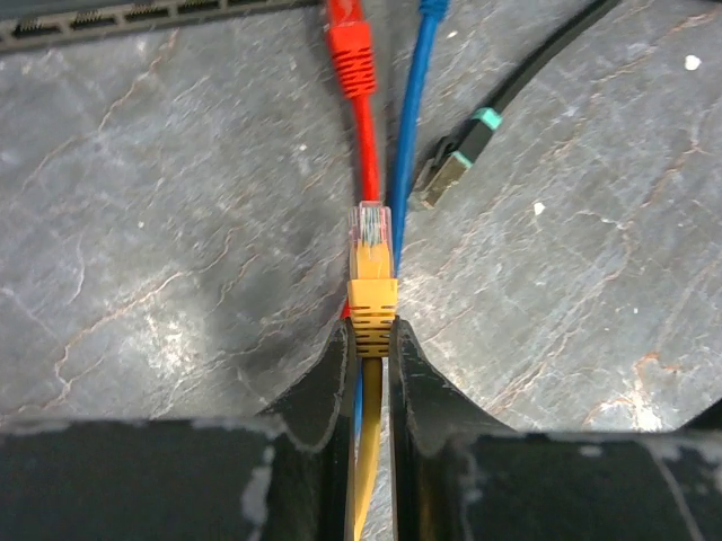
Q: please estimate depth for point (174, 198)
A: 0.161 meters
Q: How far away from the viewer does point (554, 167) sit?
A: 0.192 meters
Q: In this photo, does point (158, 374) lie less than 0.07 meters from the point the shot was taken from?
A: no
Q: Straight-line distance, point (554, 167) to point (174, 198)?
A: 0.142 meters
Q: Given point (128, 384) and point (635, 105), return the one closer to the camera.
A: point (128, 384)
